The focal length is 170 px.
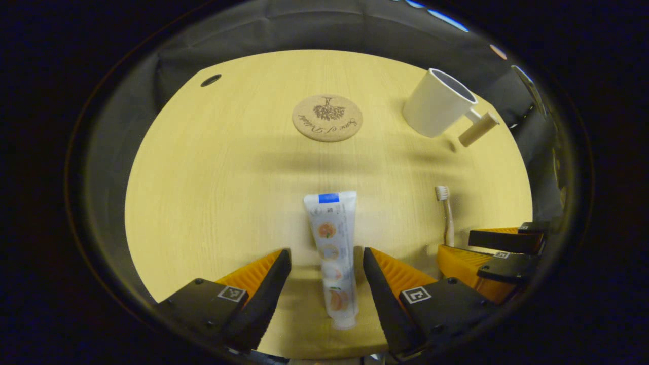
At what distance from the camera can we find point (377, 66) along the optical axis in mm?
223

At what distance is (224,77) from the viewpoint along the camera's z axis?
20.1 cm

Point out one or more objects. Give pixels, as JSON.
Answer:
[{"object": "white toothpaste tube", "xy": [333, 253]}, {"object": "toothbrush", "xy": [446, 213]}, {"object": "round cork coaster", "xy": [327, 117]}]
